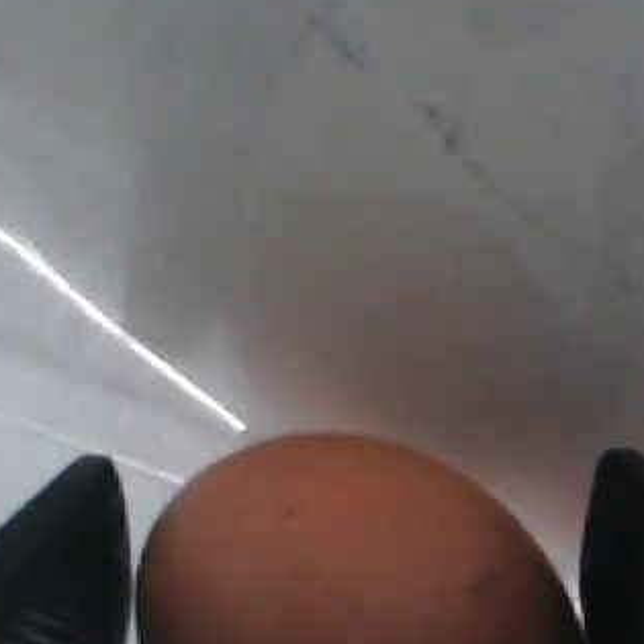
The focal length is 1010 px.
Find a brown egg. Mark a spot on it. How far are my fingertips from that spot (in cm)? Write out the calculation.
Where the fingertips would meet: pixel (356, 527), depth ≈ 12.0 cm
Brown egg: pixel (360, 630), depth ≈ 9.9 cm
Ahead = object depth − fingertip depth = 9.9 − 12.0 = -2.1 cm
Right of the fingertips ≈ 0.1 cm
Down from the fingertips ≈ 0.4 cm
Total distance = √(ahead² + right² + down²) = √((-2.1)² + 0.1² + 0.4²) = 2.1 cm
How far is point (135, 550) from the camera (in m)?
0.160
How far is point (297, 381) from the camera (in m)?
0.130
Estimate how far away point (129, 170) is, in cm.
10.7
